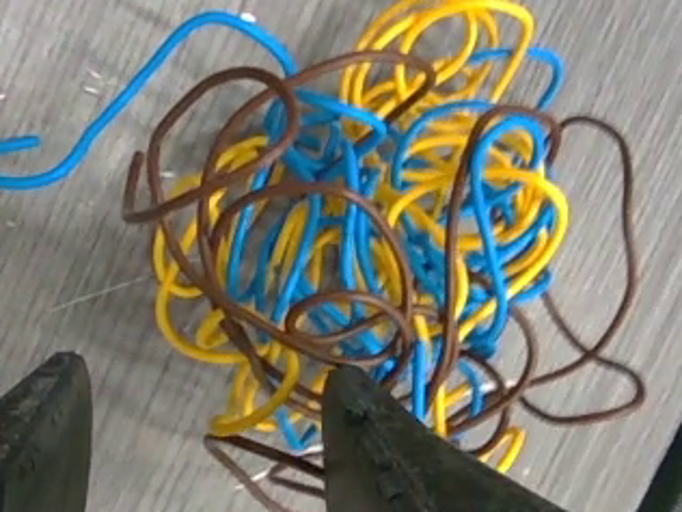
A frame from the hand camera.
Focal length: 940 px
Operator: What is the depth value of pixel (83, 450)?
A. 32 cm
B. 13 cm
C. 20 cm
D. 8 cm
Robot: B. 13 cm
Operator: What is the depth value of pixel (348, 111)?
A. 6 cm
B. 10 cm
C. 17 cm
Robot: C. 17 cm
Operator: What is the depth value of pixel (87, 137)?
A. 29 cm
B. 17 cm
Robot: B. 17 cm
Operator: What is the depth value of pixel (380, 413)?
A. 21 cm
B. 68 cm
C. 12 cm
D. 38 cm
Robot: C. 12 cm
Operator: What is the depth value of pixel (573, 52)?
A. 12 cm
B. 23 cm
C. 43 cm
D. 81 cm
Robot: B. 23 cm
